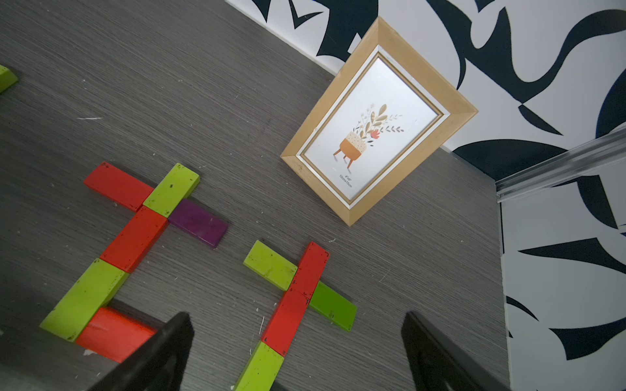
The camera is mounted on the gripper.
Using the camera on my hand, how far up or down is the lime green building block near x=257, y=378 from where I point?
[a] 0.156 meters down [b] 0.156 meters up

a

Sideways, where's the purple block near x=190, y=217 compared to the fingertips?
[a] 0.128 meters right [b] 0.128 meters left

b

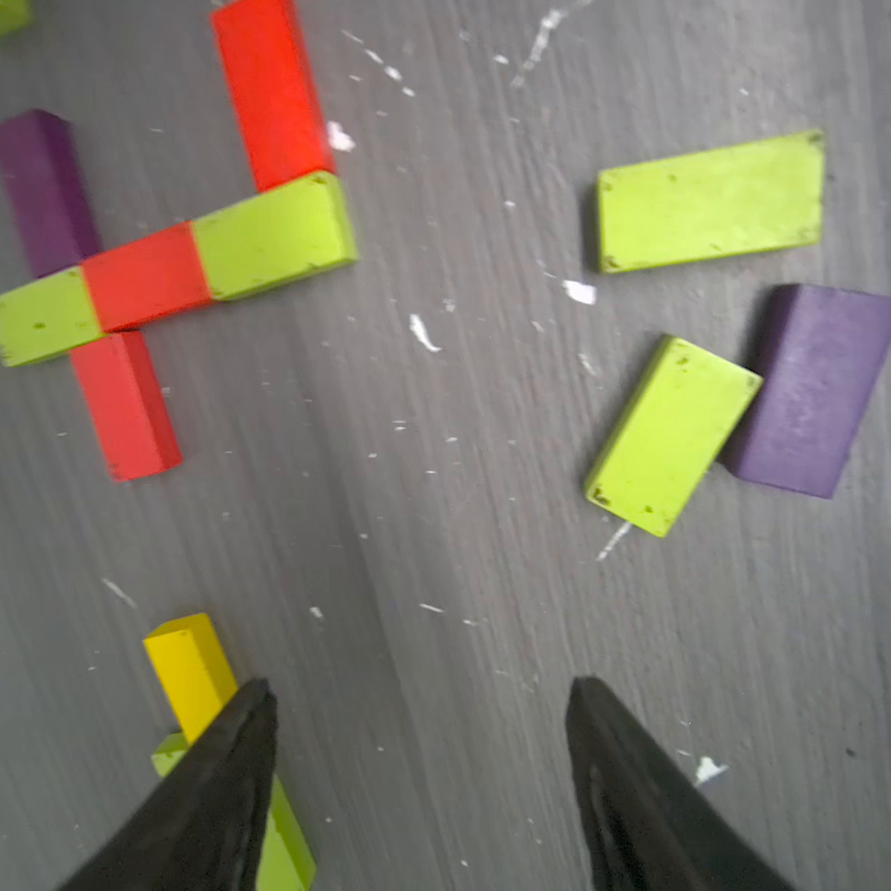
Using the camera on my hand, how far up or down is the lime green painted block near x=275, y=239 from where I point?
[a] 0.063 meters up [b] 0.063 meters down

a

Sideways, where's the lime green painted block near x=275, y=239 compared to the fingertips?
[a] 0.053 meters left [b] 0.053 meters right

a

